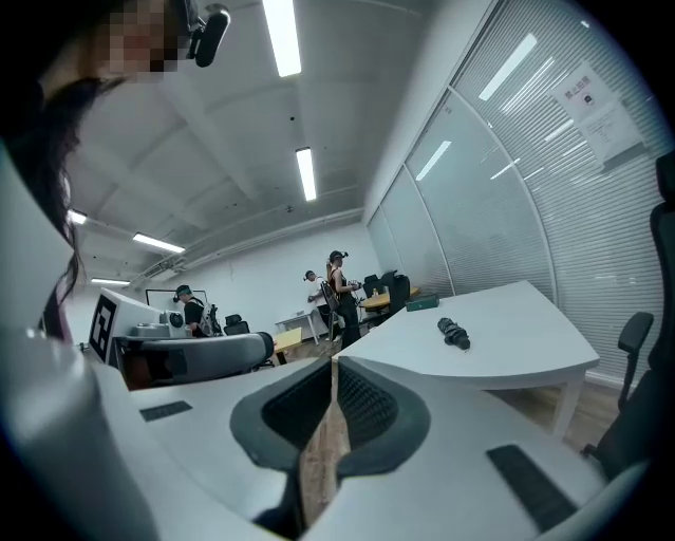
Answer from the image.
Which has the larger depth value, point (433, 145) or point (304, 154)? point (304, 154)
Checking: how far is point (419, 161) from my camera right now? 1.47 m
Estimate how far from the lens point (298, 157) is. 1.75 m
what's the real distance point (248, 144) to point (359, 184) 2.31 m
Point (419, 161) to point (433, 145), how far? 0.27 m
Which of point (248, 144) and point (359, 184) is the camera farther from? point (359, 184)
